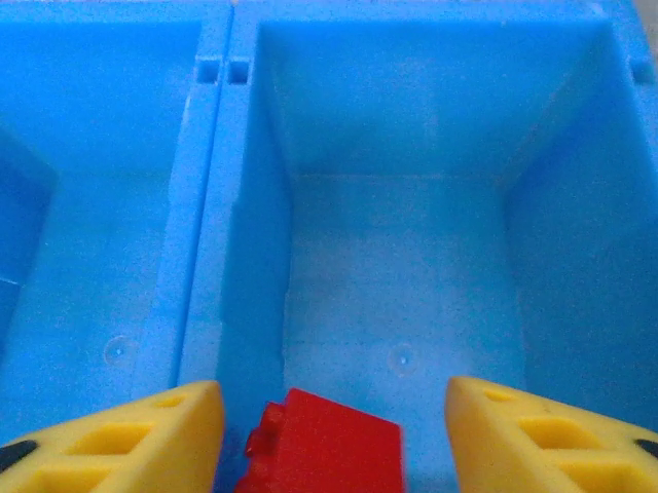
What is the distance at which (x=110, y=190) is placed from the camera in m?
0.240

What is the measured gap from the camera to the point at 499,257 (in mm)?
222

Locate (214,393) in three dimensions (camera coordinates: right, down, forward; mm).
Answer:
(-26, 33, 89)

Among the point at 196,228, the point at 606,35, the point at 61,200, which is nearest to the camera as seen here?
the point at 196,228

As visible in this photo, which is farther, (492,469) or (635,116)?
(635,116)

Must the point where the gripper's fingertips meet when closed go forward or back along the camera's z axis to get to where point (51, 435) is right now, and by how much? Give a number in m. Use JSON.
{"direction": "back", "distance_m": 0.027}

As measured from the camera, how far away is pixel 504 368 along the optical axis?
203 millimetres

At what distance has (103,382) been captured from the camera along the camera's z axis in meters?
0.202

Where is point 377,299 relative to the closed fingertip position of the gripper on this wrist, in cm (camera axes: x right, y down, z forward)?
(2.4, -0.7, 12.2)

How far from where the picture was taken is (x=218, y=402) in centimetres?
9.1

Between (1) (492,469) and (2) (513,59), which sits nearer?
(1) (492,469)

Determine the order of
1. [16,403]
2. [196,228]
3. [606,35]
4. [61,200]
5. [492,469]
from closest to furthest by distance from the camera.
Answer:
[492,469] → [196,228] → [606,35] → [16,403] → [61,200]

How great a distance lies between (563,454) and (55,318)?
0.240 metres

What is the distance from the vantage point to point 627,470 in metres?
0.057

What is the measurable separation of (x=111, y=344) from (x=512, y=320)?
8.29 inches

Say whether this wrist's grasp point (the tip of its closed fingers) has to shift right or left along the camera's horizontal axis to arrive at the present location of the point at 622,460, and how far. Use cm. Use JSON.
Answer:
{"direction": "right", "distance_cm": 4.1}

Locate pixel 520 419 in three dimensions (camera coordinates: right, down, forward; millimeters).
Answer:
(33, 30, 70)

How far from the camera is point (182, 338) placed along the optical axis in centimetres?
10.8

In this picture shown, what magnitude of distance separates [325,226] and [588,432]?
0.176 meters

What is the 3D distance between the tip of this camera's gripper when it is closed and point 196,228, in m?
0.063

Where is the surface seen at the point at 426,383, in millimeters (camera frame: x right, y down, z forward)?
(48, 68, 200)

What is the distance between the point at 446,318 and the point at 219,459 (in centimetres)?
14.3

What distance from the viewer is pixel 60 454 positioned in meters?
0.061

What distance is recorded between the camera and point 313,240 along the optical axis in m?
0.228

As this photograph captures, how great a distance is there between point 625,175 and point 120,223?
244 mm

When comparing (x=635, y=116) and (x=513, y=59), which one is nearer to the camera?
(x=635, y=116)

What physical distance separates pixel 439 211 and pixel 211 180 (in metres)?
0.146
